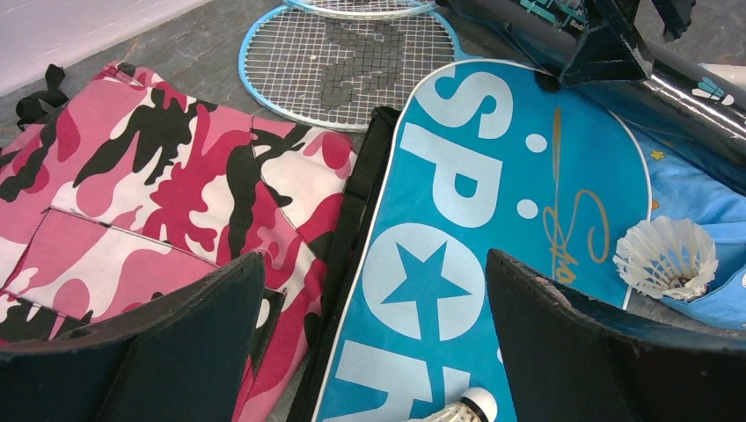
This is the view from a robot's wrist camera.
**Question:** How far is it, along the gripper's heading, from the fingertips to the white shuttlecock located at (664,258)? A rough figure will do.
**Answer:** Approx. 0.08 m

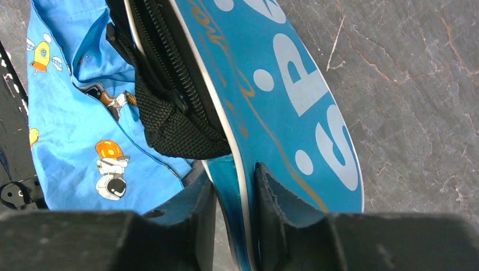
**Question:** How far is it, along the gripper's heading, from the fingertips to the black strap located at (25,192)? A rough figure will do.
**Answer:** Approx. 0.06 m

